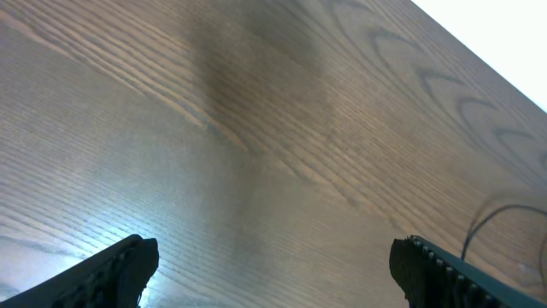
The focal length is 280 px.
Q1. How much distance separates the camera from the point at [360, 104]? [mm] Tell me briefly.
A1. About 415 millimeters from the camera.

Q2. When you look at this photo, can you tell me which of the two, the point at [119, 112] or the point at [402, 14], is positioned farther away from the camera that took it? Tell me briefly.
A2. The point at [402, 14] sits farther back.

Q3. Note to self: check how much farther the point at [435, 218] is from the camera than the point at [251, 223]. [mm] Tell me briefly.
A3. Something like 96 millimeters.

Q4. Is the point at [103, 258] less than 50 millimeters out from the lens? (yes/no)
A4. no

